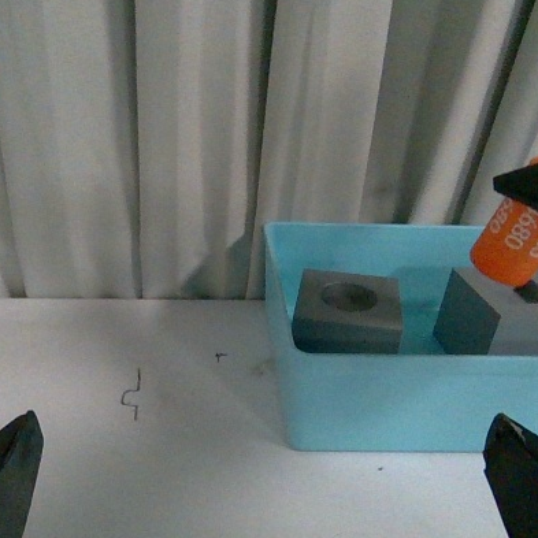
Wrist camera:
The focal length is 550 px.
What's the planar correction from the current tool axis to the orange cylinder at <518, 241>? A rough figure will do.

The in-plane displacement from the gripper axis to the orange cylinder at <518, 241> amounts to 19 cm right and 7 cm down.

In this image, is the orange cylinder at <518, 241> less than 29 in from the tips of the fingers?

Yes.

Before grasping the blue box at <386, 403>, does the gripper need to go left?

No.

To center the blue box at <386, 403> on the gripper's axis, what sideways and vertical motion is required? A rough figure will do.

The alignment correction needed for the blue box at <386, 403> in the gripper's frame is 13 cm right and 20 cm down.

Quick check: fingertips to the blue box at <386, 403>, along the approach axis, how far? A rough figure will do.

Along where the gripper points, the separation between its tips and the blue box at <386, 403> is 24 cm.

